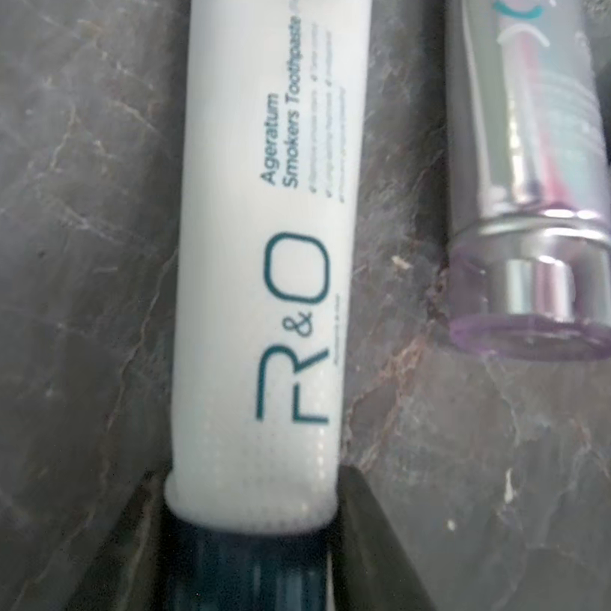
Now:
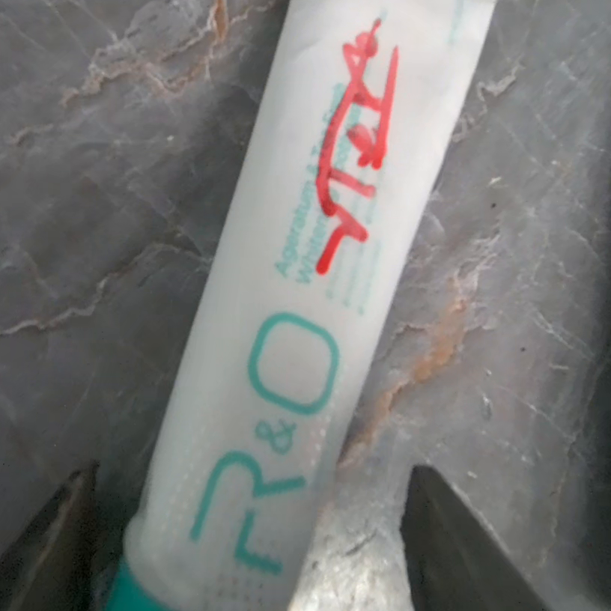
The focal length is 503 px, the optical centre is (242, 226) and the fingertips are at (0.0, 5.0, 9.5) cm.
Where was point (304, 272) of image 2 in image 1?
out of view
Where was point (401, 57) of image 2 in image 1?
out of view
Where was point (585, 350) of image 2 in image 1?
[143, 244]
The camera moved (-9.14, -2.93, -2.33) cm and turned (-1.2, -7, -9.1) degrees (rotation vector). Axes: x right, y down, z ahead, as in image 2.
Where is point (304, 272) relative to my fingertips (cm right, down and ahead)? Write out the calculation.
In image 1: out of view, so can't triangulate
Depth by eye ~ 8.7 cm
Right of the camera = (x - centre x) * depth / focal length = (304 - 242) * 8.7 / 503 = 1.1 cm
Down from the camera = (y - centre y) * depth / focal length = (272 - 226) * 8.7 / 503 = 0.8 cm
From the fingertips = (right, down, depth) - fingertips = (1.1, 0.8, 8.7) - (0.0, 5.0, 9.5) = (1.1, -4.2, -0.8) cm
If I closed now, would that point be between the fingertips? no
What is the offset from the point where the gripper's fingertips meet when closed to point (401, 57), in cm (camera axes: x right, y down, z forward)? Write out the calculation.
In image 1: out of view, so can't triangulate
Depth by eye ~ 10.5 cm
Right of the camera ~ 3.3 cm
Down from the camera ~ -3.3 cm
From the fingertips = (right, down, depth) - fingertips = (3.3, -3.3, 10.5) - (0.0, 5.0, 9.5) = (3.3, -8.3, 1.0) cm
If I closed now, would that point be between the fingertips? no
